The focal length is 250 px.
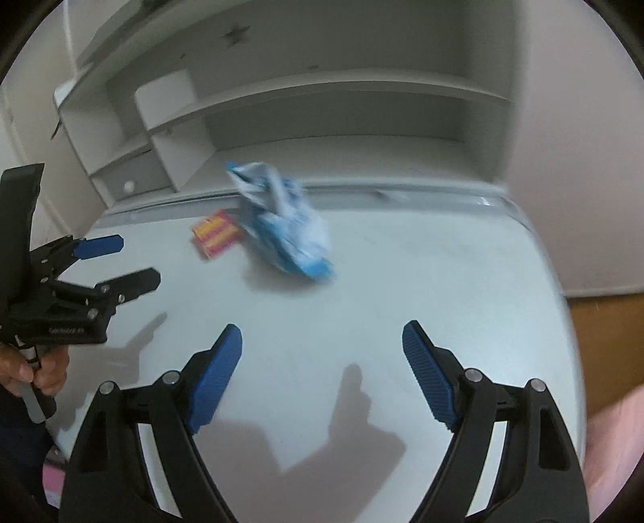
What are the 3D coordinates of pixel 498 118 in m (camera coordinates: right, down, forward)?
(0.210, -0.175, 0.201)

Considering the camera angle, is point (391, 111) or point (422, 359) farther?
point (391, 111)

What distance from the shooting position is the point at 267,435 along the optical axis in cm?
13.3

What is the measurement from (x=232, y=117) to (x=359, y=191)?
0.304m

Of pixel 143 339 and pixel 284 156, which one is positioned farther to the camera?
pixel 284 156

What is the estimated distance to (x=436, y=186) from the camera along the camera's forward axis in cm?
26.8

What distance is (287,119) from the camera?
0.382 m

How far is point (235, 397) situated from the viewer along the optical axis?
0.151 metres

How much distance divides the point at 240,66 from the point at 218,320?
15.77 inches

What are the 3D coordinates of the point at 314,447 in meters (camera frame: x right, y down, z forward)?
(-0.006, 0.116, 0.125)

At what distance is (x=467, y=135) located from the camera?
304 millimetres

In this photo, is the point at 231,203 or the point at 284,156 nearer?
the point at 231,203

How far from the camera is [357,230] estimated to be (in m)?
0.239

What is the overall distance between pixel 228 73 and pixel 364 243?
382mm

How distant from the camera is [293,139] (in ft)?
1.343

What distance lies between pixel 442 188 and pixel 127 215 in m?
0.526

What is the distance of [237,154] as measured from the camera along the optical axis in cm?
40.9

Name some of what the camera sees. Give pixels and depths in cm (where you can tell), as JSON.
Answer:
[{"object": "packet", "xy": [215, 235], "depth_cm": 23.8}, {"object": "wrapper", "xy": [283, 227], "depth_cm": 18.8}, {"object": "wall", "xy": [584, 141]}]
